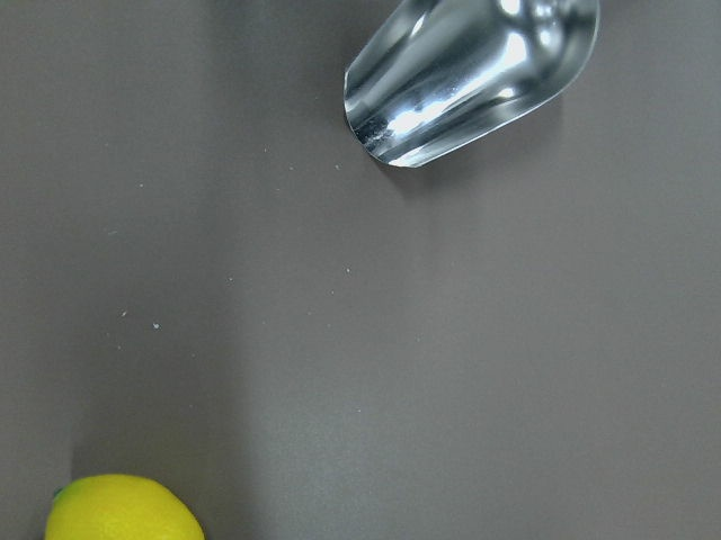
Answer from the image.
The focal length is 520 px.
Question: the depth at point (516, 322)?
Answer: ~13.0 in

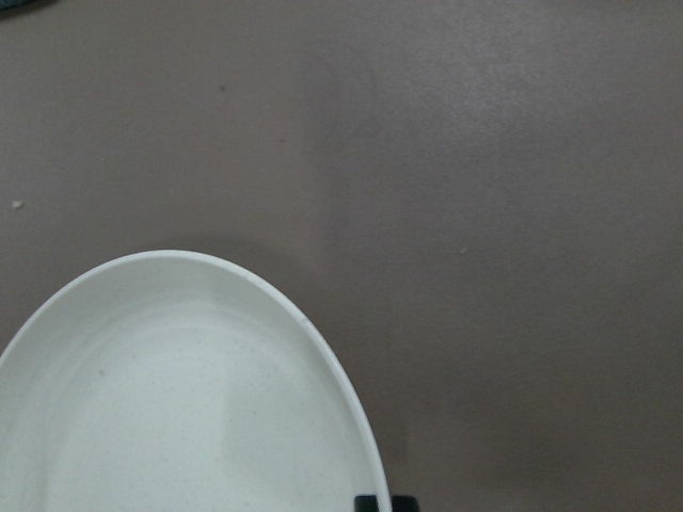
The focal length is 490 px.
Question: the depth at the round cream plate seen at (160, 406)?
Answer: ~8.2 in

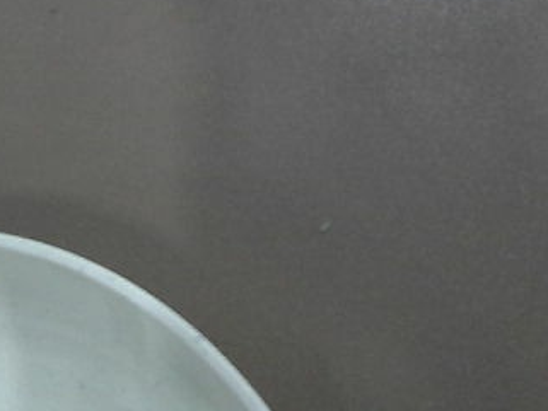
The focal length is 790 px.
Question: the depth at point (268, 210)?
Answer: ~7.4 in

